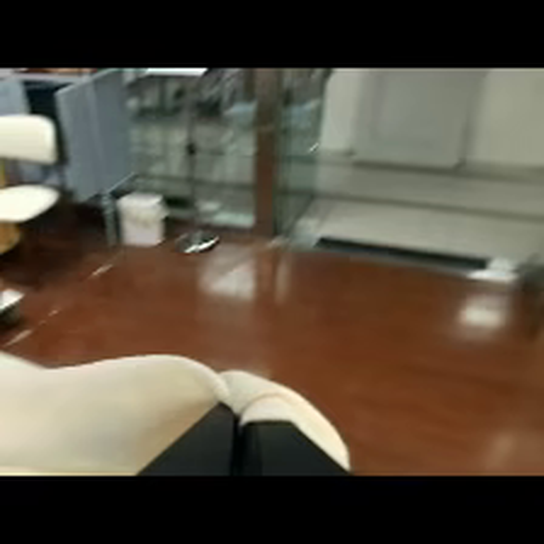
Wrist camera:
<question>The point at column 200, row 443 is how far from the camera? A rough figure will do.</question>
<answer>149 mm</answer>
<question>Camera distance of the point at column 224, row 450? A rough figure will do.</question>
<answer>147 mm</answer>
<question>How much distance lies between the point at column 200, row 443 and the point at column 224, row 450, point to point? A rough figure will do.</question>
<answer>7 mm</answer>
